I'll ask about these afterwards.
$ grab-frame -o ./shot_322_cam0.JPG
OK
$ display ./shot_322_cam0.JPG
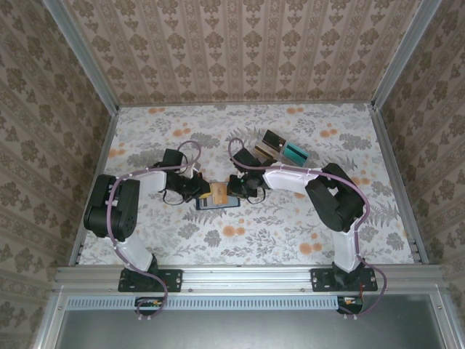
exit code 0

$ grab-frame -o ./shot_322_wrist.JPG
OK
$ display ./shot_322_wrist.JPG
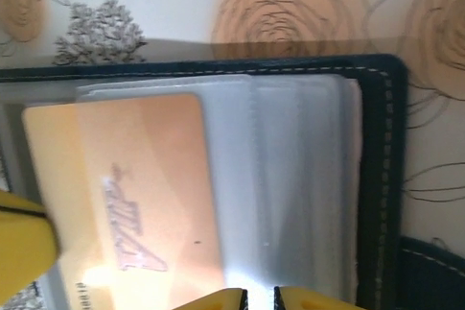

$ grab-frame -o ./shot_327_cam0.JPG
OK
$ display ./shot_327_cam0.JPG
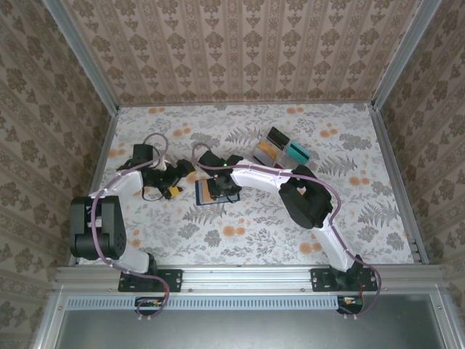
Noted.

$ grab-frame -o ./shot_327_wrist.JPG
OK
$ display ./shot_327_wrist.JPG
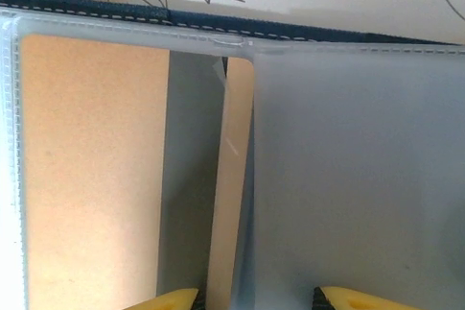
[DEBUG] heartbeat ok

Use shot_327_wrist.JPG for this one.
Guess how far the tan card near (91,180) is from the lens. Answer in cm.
9.1 cm
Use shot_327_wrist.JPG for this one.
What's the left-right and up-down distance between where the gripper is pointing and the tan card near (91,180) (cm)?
left 4.1 cm and up 2.9 cm
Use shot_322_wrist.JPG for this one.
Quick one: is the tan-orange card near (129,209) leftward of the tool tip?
yes
